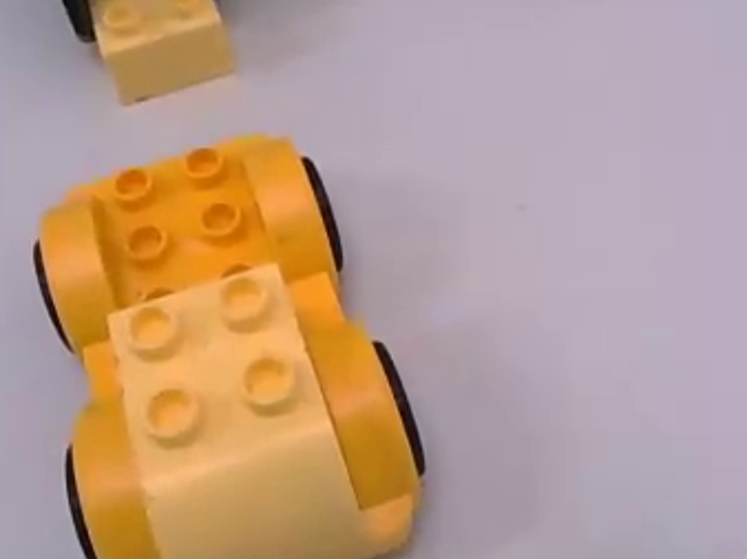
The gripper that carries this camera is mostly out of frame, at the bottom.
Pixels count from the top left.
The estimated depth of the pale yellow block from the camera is 14 cm.
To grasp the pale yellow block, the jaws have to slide left.
